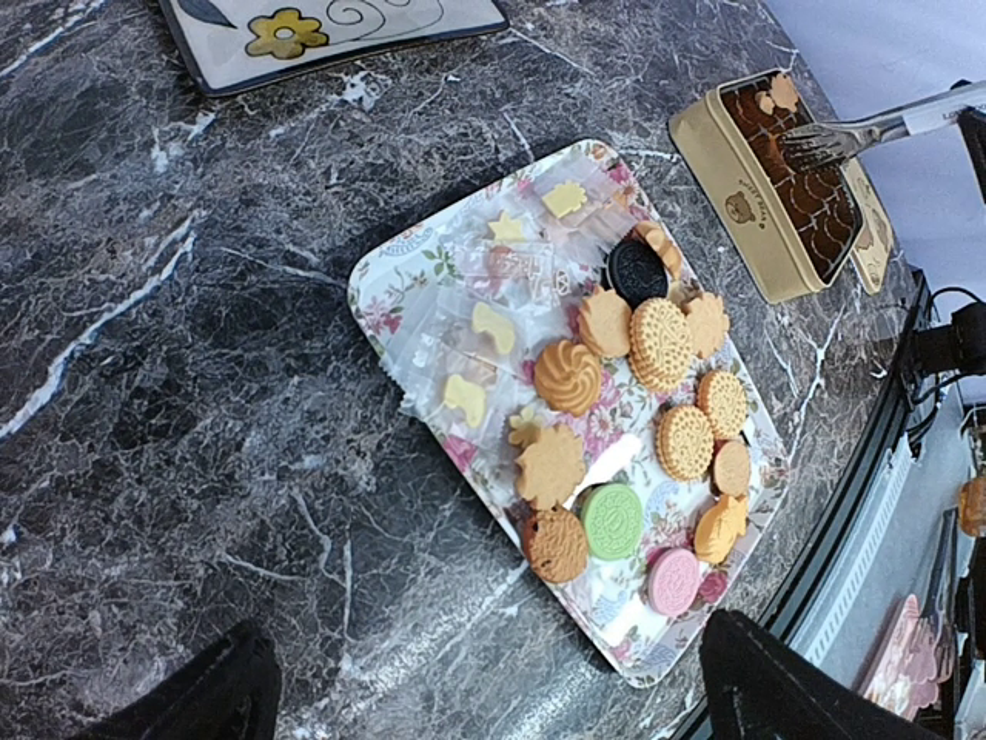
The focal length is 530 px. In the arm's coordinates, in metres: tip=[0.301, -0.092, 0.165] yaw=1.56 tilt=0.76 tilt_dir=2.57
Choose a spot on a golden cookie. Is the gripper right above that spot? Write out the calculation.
Golden cookie: at (552, 466)
Spot straight below the gripper: (340, 553)
Gap right in the image ~ 0.103 m
Gap up in the image ~ 0.040 m
Image right, in the arm's axes = (cos(yaw), sin(yaw)) = (cos(1.56), sin(1.56)) = (0.011, 1.000)
Image up, in the arm's axes = (-sin(yaw), cos(yaw)) = (-1.000, 0.011)
Move = gap right * image right + gap up * image up = 0.103 * (0.011, 1.000) + 0.040 * (-1.000, 0.011) = (-0.039, 0.103) m
Goal = tip + move = (0.301, -0.092) + (-0.039, 0.103) = (0.262, 0.011) m
Distance to move = sqrt((-0.039)**2 + 0.103**2) = 0.110 m
Lined up (within 0.02 m)? 0.110 >= 0.02, so no
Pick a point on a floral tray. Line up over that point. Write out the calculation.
Floral tray: at (238, 45)
Spot straight below the gripper: (340, 553)
Gap right in the image ~ -0.079 m
Gap up in the image ~ 0.253 m
Image right, in the arm's axes = (cos(yaw), sin(yaw)) = (cos(1.56), sin(1.56)) = (0.011, 1.000)
Image up, in the arm's axes = (-sin(yaw), cos(yaw)) = (-1.000, 0.011)
Move = gap right * image right + gap up * image up = -0.079 * (0.011, 1.000) + 0.253 * (-1.000, 0.011) = (-0.254, -0.076) m
Goal = tip + move = (0.301, -0.092) + (-0.254, -0.076) = (0.047, -0.168) m
Distance to move = sqrt((-0.254)**2 + (-0.076)**2) = 0.265 m
Lined up before the move (within 0.02 m)? 0.265 >= 0.02, so no
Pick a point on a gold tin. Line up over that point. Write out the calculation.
Gold tin: at (717, 153)
Spot straight below the gripper: (340, 553)
Gap right in the image ~ 0.256 m
Gap up in the image ~ 0.267 m
Image right, in the arm's axes = (cos(yaw), sin(yaw)) = (cos(1.56), sin(1.56)) = (0.011, 1.000)
Image up, in the arm's axes = (-sin(yaw), cos(yaw)) = (-1.000, 0.011)
Move = gap right * image right + gap up * image up = 0.256 * (0.011, 1.000) + 0.267 * (-1.000, 0.011) = (-0.264, 0.259) m
Goal = tip + move = (0.301, -0.092) + (-0.264, 0.259) = (0.037, 0.167) m
Distance to move = sqrt((-0.264)**2 + 0.259**2) = 0.370 m
Lined up before the move (within 0.02 m)? 0.370 >= 0.02, so no
